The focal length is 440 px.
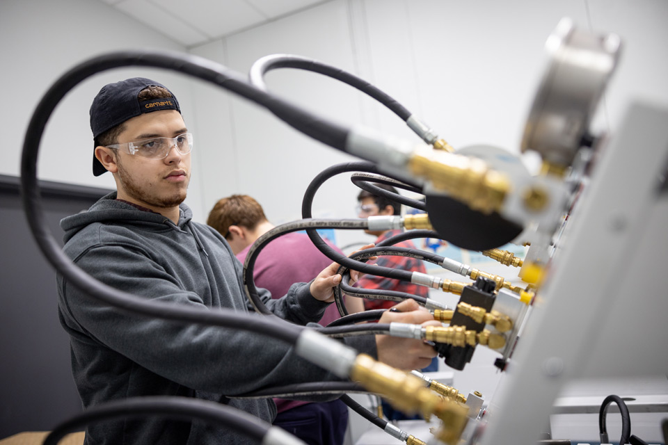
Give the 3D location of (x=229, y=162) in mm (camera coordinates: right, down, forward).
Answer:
(-904, -523, 3783)

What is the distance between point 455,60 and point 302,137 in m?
1.23

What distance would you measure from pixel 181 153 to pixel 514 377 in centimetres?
89

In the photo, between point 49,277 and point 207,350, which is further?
point 49,277

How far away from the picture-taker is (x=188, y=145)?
1.05 m

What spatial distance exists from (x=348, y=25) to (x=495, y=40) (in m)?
1.13

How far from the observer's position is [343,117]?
11.1 ft

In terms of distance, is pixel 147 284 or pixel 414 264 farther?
pixel 414 264

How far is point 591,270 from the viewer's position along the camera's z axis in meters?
0.29

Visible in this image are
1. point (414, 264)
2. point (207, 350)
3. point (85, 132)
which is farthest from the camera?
point (85, 132)

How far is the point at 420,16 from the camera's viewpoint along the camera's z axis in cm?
318

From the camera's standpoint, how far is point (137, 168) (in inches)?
37.6

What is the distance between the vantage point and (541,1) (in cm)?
283

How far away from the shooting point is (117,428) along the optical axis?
75 cm

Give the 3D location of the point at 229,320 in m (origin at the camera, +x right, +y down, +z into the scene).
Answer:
(-0.10, 0.09, 0.40)

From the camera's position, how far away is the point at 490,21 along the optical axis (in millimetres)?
2957

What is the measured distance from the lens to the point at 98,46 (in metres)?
3.11

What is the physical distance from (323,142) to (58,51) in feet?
10.3

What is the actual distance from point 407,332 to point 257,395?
23 centimetres

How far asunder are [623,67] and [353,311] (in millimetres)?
2330

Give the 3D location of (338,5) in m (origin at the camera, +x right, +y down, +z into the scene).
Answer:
(0.04, -1.71, 3.43)

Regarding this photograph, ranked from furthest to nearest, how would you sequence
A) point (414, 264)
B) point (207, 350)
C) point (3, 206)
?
point (3, 206) > point (414, 264) > point (207, 350)

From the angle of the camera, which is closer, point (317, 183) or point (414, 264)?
point (317, 183)
